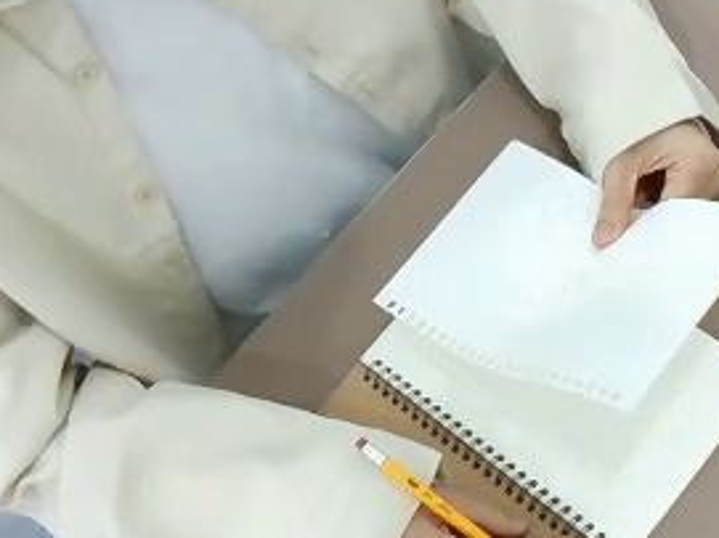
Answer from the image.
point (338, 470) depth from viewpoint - 51.2 cm
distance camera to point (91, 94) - 51.0 cm
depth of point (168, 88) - 54.1 cm
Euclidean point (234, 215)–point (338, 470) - 19.1 cm
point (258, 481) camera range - 52.2 cm
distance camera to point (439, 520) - 50.1 cm
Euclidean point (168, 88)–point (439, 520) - 28.5 cm
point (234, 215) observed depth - 61.8 cm
